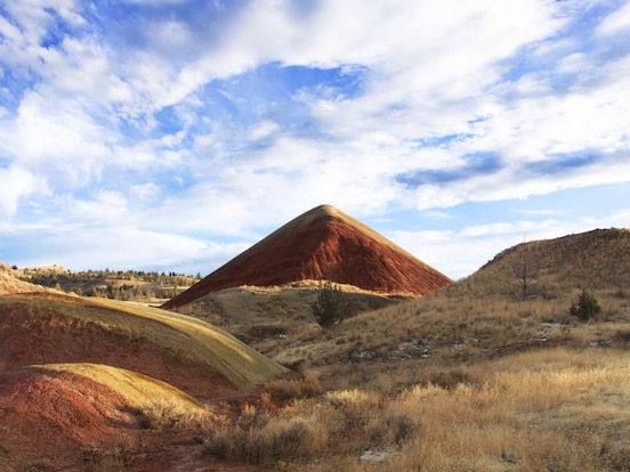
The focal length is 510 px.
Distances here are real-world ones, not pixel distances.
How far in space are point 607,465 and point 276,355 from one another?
24.0 metres

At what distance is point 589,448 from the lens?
25.8ft

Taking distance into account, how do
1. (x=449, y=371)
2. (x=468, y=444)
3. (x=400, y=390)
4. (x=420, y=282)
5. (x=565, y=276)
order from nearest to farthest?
(x=468, y=444)
(x=400, y=390)
(x=449, y=371)
(x=565, y=276)
(x=420, y=282)

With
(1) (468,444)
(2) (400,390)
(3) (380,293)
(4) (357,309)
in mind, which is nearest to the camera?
(1) (468,444)

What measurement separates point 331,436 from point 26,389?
20.5 ft

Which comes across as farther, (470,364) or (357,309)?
(357,309)

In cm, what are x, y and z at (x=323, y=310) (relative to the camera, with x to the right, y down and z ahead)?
(57, 497, 3366)

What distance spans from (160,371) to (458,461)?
1049 cm

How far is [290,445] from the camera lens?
354 inches

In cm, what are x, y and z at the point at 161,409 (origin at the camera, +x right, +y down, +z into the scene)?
(-340, 385, 1120)

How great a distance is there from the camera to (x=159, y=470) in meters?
8.15

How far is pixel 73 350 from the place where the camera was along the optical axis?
593 inches

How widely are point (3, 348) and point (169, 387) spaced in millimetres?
4974

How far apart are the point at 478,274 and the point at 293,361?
2838 cm

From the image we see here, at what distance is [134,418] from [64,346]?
5545 mm

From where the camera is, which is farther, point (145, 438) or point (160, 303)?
point (160, 303)

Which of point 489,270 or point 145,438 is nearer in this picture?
point 145,438

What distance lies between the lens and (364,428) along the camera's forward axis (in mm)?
10287

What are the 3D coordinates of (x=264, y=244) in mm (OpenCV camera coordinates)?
(-7876, 1355, 78635)

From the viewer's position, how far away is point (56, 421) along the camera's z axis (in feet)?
31.3

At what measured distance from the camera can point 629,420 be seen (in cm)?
939

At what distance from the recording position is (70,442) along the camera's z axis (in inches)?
356

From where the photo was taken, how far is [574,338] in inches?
912
